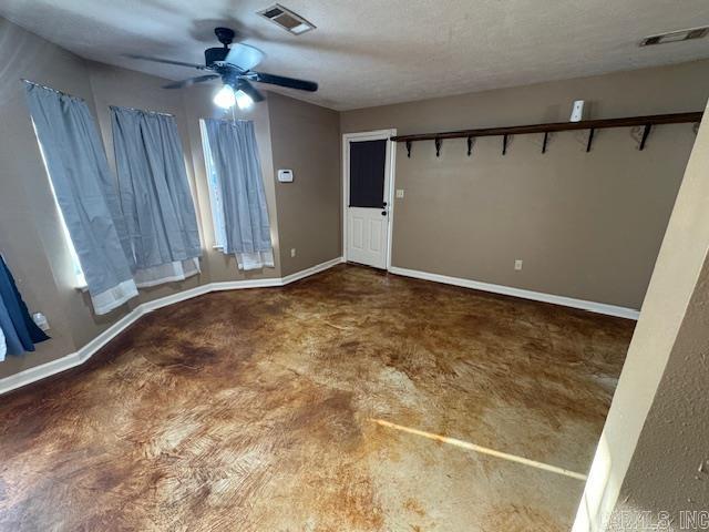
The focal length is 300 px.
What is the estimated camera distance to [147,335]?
2.76m

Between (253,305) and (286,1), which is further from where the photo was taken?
(253,305)

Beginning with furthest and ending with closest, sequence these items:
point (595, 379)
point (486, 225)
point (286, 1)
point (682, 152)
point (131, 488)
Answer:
1. point (486, 225)
2. point (682, 152)
3. point (595, 379)
4. point (286, 1)
5. point (131, 488)

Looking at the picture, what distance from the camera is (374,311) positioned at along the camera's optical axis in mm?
3258

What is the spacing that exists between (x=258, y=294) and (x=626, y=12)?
3.90m

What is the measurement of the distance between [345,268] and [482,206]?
7.20 feet

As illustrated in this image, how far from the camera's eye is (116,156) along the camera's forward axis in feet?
8.99

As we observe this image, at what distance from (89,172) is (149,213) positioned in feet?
2.17

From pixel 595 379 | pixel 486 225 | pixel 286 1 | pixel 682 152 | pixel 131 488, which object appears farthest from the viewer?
pixel 486 225

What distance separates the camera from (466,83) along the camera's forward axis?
3109mm

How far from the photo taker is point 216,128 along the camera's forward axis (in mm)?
3303

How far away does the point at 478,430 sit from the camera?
1.73 meters

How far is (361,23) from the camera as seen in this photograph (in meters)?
1.92

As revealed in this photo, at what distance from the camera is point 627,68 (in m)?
2.64

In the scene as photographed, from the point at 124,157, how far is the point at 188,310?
5.29 ft

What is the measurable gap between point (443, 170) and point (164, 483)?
389 cm

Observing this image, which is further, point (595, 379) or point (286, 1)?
point (595, 379)

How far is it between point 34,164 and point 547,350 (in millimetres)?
4140

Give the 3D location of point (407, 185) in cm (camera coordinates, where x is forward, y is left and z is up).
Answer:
(411, -73, 111)

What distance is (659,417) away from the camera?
0.54m

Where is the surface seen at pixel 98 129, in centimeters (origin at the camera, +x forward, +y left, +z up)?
(262, 227, 121)

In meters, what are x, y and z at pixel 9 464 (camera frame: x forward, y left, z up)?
(1.52, 1.78, -1.02)

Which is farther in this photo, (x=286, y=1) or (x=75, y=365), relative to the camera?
(x=75, y=365)
